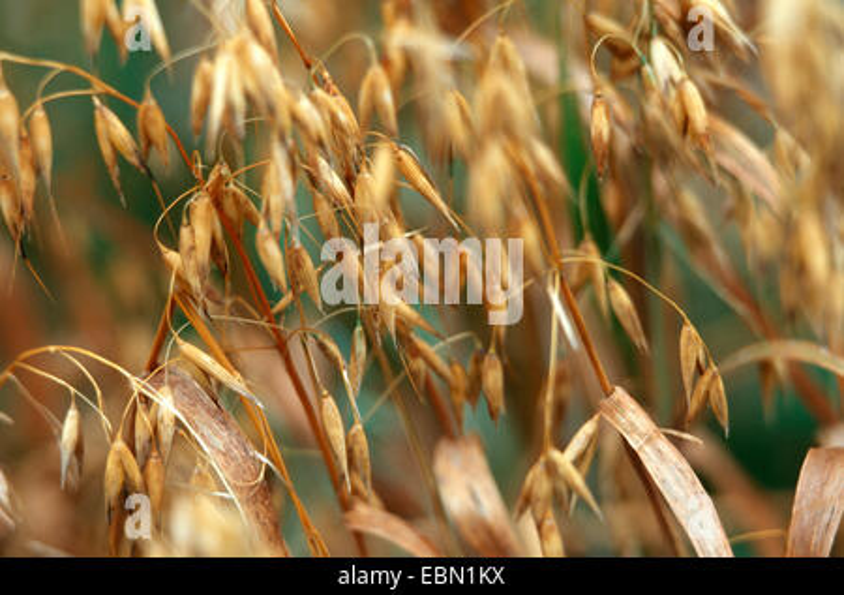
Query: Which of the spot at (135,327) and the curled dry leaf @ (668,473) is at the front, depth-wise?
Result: the curled dry leaf @ (668,473)
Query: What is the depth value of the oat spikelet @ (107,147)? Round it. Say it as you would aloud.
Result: thirty centimetres
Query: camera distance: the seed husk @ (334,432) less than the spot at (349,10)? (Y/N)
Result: Y
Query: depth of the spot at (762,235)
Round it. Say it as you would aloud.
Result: thirty-six centimetres
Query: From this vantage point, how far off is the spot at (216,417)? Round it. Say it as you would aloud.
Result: thirty centimetres
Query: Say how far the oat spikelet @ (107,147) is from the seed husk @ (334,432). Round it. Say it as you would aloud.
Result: eight centimetres
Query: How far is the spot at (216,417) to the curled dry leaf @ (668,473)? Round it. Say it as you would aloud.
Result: ten centimetres
